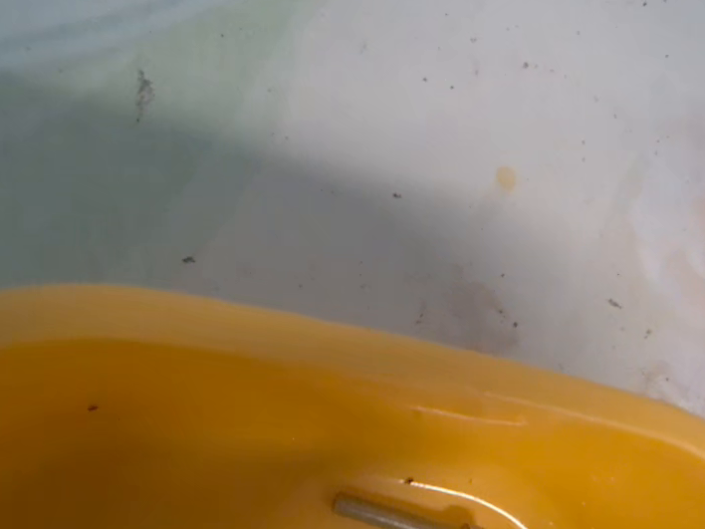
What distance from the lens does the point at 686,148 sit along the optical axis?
0.18 metres

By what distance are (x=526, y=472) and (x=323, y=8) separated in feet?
0.36

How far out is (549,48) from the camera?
177 millimetres

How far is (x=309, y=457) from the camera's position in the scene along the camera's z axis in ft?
0.46

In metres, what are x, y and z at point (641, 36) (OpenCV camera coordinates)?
(0.082, -0.059, 0.186)

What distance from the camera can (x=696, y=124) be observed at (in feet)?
0.61

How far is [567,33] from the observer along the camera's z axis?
17.9 centimetres

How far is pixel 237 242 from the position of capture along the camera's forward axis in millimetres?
148

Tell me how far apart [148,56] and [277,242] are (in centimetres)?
4.4

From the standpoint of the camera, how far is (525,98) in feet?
0.57

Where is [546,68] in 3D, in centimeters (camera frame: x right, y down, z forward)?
(5.1, -4.7, 17.5)

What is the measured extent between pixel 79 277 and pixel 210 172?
0.03 meters

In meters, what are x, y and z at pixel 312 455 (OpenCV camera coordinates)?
(-0.008, 0.039, 0.141)

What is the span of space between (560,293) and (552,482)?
0.05 meters

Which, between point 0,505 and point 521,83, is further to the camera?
point 521,83

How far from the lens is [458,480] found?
0.481 feet

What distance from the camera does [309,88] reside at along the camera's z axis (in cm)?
15.8

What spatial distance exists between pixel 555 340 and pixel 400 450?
0.05m
